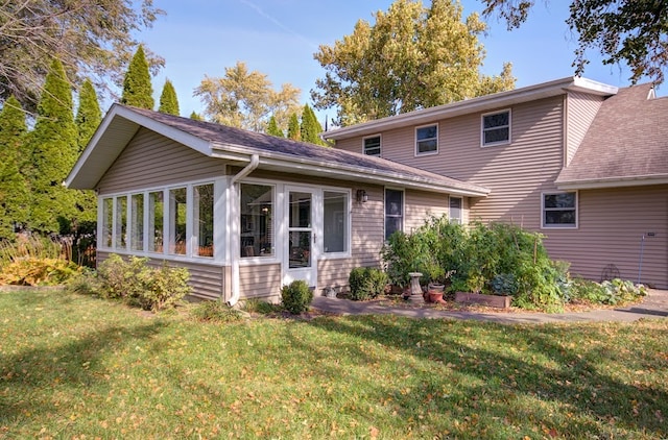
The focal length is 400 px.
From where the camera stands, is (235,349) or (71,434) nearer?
(71,434)

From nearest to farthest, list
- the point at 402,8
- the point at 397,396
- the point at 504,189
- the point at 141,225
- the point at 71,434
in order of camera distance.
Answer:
the point at 71,434
the point at 397,396
the point at 141,225
the point at 504,189
the point at 402,8

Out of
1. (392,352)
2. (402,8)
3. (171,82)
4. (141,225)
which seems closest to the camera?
(392,352)

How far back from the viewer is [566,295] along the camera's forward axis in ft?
23.6

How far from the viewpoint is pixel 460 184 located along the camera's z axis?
1088 centimetres

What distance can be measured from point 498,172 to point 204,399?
35.6 ft

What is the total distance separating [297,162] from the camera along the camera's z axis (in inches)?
264

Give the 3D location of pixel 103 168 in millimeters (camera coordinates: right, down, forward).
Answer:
(-5832, -1309, 10078)

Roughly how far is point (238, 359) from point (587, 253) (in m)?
9.71

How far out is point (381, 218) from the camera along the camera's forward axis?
9406 mm

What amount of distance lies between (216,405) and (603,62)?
7.35m

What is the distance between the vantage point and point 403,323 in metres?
5.66

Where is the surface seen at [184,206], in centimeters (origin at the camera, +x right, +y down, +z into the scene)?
(-286, -25, 759)

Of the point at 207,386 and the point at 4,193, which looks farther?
the point at 4,193

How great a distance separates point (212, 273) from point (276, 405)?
4011 millimetres

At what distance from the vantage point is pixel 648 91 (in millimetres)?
11523

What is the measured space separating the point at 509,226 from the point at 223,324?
5.78 metres

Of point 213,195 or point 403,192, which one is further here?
point 403,192

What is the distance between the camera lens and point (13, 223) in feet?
34.8

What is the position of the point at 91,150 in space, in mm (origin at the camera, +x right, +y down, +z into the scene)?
(-5630, -1610, 9227)

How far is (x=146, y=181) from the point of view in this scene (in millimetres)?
8734

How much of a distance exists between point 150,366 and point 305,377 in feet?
5.20

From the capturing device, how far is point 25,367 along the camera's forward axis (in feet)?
12.9
